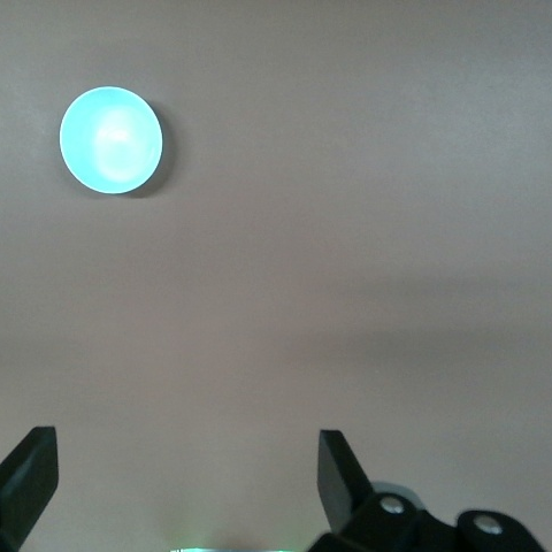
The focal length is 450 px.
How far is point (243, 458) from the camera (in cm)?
65.1
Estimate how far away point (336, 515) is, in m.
0.125
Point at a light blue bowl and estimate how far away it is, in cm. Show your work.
Location: (109, 129)
Edges: (110, 86), (110, 193)
Apparent span = 193 - 86 = 107 px
Actual span ≈ 12.2 cm
Distance from the camera = focal length · actual span / apparent span = 450 · 12.2 / 107 = 51.3 cm
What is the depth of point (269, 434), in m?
0.641
